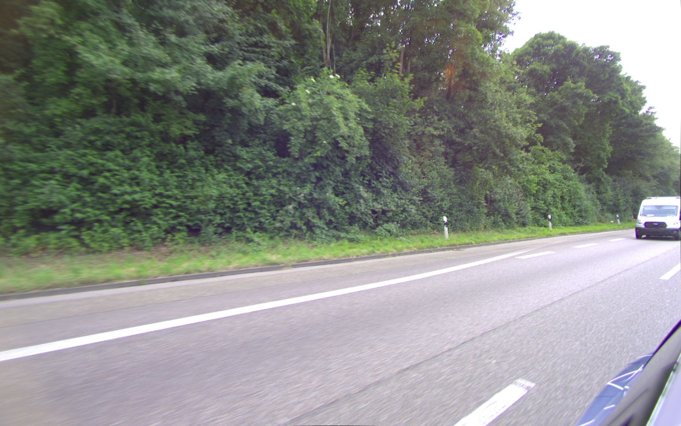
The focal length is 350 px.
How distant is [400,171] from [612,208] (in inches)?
1569

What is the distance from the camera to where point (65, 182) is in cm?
895

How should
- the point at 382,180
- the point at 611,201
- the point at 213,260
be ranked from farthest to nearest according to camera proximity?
the point at 611,201
the point at 382,180
the point at 213,260

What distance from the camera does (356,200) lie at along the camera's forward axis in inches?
565

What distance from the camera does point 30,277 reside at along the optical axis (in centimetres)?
641

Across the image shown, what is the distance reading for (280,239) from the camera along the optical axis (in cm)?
1226

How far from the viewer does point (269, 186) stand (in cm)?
1196

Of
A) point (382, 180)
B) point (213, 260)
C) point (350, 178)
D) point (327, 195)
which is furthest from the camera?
point (382, 180)

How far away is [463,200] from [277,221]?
12.1 metres

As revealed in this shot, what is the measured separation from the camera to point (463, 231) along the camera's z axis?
1962 cm

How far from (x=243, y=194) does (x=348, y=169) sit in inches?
189

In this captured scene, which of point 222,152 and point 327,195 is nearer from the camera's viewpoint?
point 222,152

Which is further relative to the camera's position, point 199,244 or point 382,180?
point 382,180

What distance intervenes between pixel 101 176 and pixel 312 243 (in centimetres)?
639

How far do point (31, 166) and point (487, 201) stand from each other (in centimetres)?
2302

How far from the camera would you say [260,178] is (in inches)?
474

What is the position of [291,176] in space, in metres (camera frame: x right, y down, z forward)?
(-1.61, -1.12, 12.57)

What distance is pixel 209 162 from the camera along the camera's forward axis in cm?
1144

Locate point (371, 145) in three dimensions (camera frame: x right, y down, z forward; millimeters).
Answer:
(1584, -2678, 15553)

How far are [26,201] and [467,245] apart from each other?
14.7 metres

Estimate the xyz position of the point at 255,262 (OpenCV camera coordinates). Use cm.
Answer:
(-202, 130, 887)

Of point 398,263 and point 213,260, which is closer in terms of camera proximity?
point 213,260

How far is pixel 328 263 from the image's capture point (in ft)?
32.8
